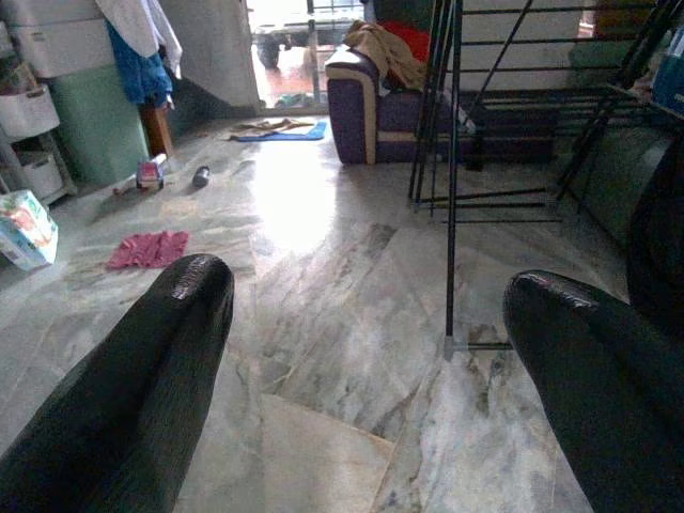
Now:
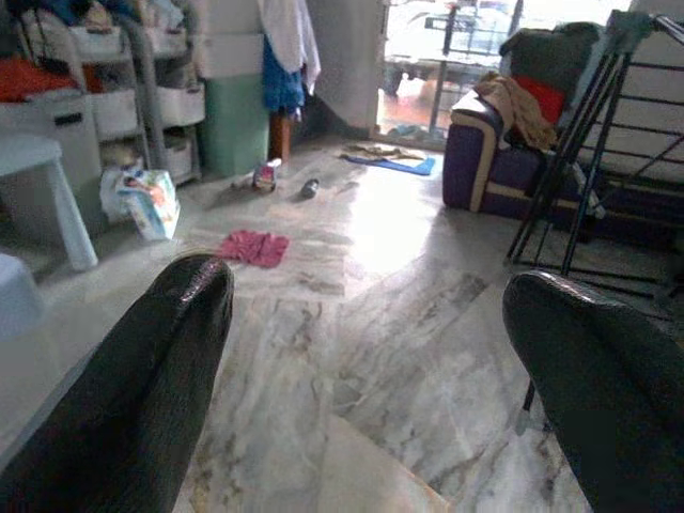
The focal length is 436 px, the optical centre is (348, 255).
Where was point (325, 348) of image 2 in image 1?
[245, 331]
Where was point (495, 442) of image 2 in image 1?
[428, 374]
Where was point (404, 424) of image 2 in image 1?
[338, 383]
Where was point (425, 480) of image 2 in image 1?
[368, 429]
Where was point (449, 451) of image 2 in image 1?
[386, 395]
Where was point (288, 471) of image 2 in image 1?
[226, 464]
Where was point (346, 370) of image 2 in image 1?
[271, 346]
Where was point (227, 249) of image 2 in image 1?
[120, 258]
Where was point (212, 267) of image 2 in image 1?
on the gripper
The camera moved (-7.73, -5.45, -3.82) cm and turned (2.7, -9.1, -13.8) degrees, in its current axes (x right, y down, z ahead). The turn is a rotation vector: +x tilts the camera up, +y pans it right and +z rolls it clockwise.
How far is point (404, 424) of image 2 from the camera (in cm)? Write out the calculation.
Match in image 1: (338, 383)
Lens distortion: small
Without the rotation = (338, 383) rotated by (-2.7, 9.1, 13.8) degrees = (374, 408)
Shift in x = 374 - 404 = -30 px
Pixels from centre = 374 - 348 = 26 px
Depth = (focal length * move right - pixels from centre * move ahead) / shift = (436 * (-7.73) - 26 * (-3.82)) / (-30) = (-3370.28 - (-99.32)) / (-30) = -3270.96 / (-30) = 109.0 cm
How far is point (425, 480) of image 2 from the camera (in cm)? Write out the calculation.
Match in image 1: (368, 429)
Lens distortion: small
Without the rotation = (368, 429) rotated by (-2.7, 9.1, 13.8) degrees = (392, 464)
Shift in x = 392 - 425 = -33 px
Pixels from centre = 392 - 348 = 44 px
Depth = (focal length * move right - pixels from centre * move ahead) / shift = (436 * (-7.73) - 44 * (-3.82)) / (-33) = (-3370.28 - (-168.08)) / (-33) = -3202.2 / (-33) = 97.0 cm
